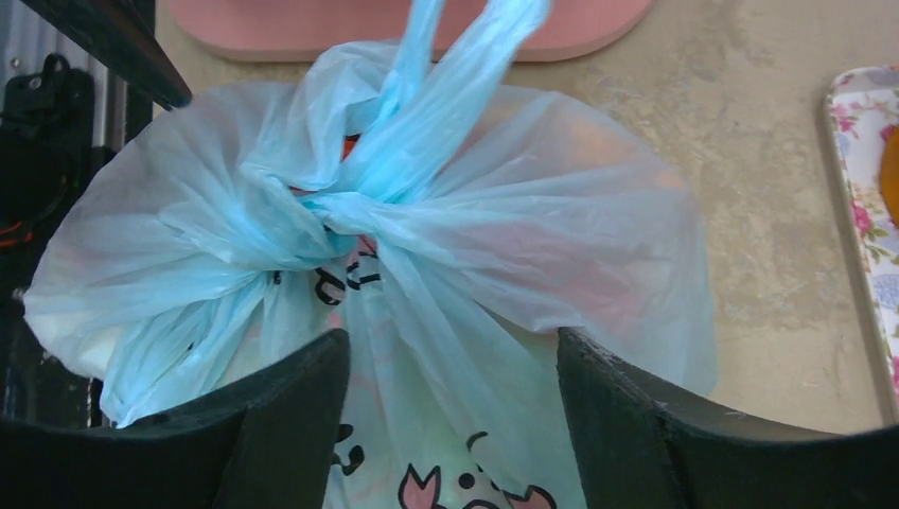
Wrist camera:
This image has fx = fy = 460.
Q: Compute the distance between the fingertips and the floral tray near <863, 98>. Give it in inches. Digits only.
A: 14.0
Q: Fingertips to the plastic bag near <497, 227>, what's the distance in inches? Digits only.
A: 1.6
